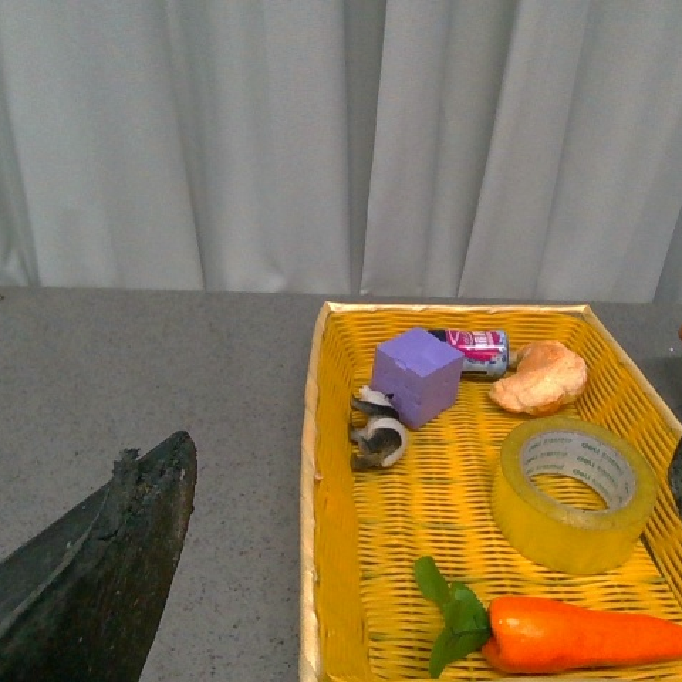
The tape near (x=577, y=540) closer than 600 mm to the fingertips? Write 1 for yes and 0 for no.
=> 1
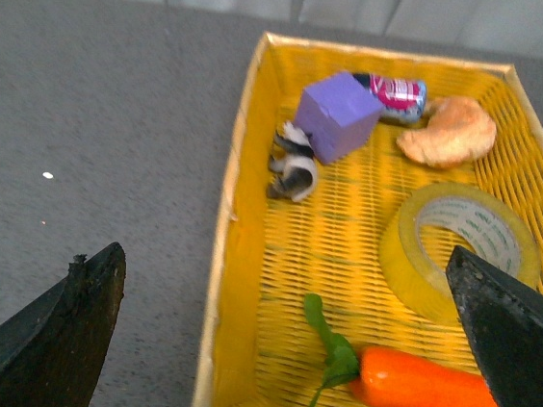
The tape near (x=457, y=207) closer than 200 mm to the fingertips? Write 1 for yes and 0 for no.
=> 0
